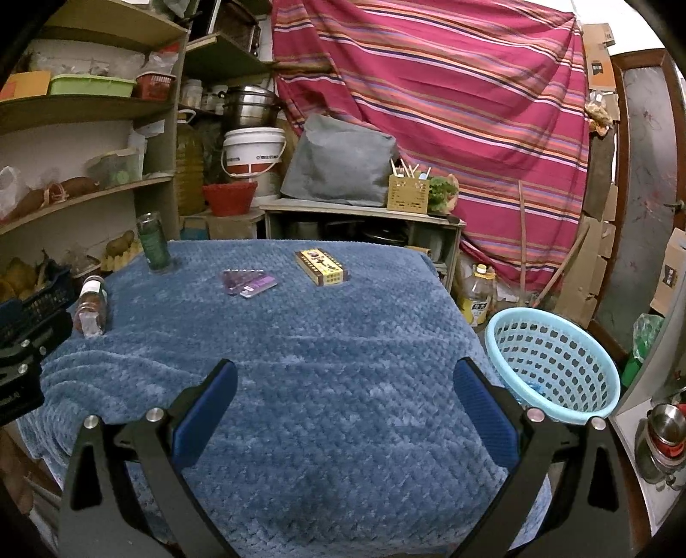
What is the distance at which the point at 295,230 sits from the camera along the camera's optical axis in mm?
1095

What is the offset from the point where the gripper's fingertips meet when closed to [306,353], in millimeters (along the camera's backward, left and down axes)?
(-162, 44, 44)

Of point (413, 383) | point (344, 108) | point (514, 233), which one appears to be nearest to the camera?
point (413, 383)

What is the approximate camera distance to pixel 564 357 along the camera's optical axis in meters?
0.347

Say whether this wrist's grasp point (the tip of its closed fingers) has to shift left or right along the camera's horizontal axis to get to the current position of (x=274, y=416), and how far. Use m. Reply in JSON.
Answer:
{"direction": "left", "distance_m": 0.062}

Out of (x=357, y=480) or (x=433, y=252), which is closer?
(x=357, y=480)

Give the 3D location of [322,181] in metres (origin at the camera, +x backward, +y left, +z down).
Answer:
(-1.038, 0.089, -0.414)

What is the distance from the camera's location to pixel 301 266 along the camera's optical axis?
20.63 inches

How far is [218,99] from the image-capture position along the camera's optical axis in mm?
1043

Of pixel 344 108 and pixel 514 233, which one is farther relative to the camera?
pixel 514 233

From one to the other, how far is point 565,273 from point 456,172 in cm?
101.9

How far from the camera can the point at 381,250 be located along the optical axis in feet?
1.983

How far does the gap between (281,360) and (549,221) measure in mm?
1659

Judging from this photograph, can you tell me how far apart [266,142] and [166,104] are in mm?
496

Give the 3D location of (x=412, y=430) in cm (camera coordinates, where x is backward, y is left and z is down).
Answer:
(-19.7, -5.9, 12.8)

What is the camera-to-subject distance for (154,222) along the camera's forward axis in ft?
1.385

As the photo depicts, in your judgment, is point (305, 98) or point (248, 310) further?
point (305, 98)

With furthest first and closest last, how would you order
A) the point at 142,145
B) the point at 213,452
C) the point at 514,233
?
1. the point at 514,233
2. the point at 142,145
3. the point at 213,452

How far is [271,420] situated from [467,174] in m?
1.399

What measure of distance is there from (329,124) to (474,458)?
1.137m

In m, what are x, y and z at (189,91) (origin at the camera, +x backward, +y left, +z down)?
(-0.863, 0.751, -0.922)

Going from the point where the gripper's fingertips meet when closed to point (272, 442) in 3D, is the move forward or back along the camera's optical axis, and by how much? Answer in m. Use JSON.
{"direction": "forward", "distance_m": 0.050}

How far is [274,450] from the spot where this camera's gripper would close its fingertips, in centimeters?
11.9

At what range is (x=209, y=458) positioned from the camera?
15.4cm

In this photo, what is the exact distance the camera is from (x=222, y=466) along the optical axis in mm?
149

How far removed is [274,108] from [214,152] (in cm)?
37.2

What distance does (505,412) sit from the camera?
66mm
